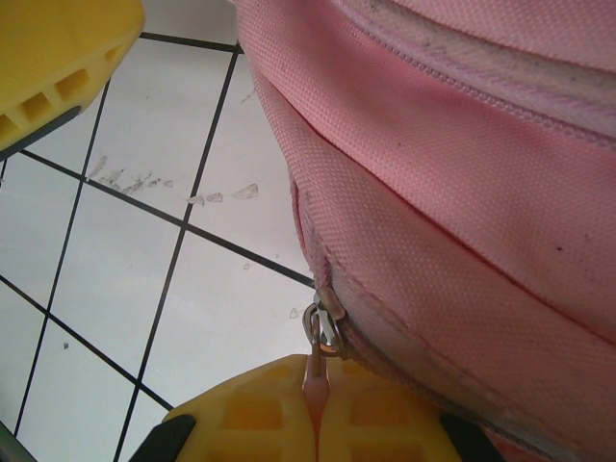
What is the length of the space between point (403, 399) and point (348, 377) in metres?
0.01

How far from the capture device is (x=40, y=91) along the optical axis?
99 millimetres

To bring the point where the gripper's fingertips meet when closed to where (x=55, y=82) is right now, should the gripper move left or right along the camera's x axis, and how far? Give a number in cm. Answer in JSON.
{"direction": "left", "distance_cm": 6.8}

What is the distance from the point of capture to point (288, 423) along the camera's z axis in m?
0.06

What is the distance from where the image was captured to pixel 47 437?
261 mm

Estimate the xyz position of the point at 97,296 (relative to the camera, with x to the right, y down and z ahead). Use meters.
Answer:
(-0.136, 0.040, 0.244)

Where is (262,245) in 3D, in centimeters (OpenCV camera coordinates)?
(-2.3, 0.5, 19.0)

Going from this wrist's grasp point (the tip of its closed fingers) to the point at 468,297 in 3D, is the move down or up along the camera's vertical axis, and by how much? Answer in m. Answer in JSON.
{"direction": "up", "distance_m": 0.022}

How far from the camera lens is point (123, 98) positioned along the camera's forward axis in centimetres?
24.1

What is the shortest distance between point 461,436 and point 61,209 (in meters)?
0.29

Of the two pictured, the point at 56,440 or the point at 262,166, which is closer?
the point at 262,166

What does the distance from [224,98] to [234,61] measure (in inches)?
0.81

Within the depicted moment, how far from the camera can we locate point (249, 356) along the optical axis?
191 mm

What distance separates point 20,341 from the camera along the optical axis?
28.0cm

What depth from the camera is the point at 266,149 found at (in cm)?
19.2

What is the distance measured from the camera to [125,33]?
0.343 feet

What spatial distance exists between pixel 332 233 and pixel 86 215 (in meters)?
0.23

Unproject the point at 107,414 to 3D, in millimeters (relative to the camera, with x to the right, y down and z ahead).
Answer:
(-125, 112, 235)

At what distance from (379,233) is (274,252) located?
4.54 inches

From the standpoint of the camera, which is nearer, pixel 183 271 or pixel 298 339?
pixel 298 339

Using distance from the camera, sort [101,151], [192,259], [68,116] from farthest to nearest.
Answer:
[101,151] > [192,259] > [68,116]

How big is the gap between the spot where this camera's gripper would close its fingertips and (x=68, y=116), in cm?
11.0

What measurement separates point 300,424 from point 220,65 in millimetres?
197

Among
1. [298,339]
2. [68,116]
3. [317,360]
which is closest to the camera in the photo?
[317,360]

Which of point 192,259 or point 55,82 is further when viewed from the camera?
point 192,259

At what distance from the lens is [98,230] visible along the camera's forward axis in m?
0.25

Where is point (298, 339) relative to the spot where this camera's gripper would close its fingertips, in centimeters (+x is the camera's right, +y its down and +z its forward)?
(-0.6, 1.5, 8.6)
